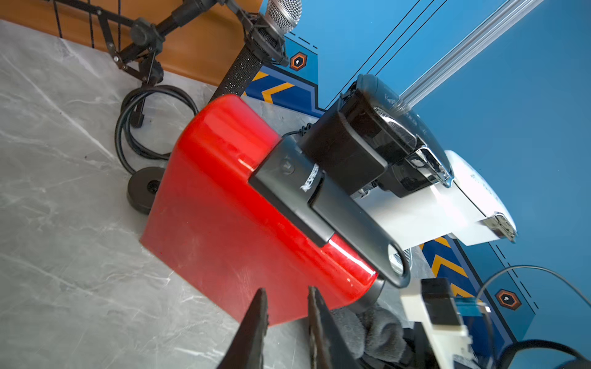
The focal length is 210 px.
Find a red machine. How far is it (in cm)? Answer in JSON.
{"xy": [253, 223], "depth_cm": 15.9}
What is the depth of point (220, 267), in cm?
20.9
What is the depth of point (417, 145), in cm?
27.4
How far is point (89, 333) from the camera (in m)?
0.194
